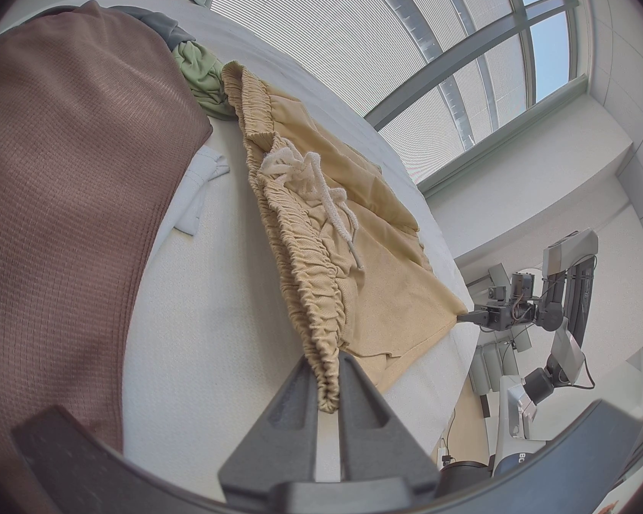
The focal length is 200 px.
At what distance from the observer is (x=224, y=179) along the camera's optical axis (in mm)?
152

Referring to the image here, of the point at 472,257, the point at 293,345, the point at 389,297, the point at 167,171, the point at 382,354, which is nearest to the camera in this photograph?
the point at 167,171

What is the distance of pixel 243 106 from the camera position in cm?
14.3

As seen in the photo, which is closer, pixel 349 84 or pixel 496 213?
pixel 349 84

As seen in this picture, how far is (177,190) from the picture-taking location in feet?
0.344

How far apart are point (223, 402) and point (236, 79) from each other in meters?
0.282

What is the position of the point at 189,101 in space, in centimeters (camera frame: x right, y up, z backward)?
(-12.4, 14.5, -13.1)

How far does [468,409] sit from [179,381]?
243.3 cm

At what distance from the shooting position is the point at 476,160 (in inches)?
59.84

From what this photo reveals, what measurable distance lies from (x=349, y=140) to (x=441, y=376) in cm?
58.6

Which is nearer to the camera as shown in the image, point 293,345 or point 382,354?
point 293,345

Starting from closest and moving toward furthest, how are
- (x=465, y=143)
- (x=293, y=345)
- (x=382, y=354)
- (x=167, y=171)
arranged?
(x=167, y=171), (x=293, y=345), (x=382, y=354), (x=465, y=143)

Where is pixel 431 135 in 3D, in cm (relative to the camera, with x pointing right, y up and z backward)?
(94.5, 104.3, -138.6)

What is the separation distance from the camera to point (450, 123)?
50.26 inches

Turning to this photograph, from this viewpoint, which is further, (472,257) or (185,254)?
(472,257)

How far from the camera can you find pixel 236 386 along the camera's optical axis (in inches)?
3.77

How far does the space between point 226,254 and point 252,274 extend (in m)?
0.023

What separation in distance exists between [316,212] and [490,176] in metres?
2.306

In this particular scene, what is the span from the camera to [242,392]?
96mm

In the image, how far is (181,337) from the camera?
8.8cm

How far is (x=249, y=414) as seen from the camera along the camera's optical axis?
3.62 inches

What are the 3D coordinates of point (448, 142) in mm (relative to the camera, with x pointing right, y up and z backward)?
(1183, 1053, -1458)
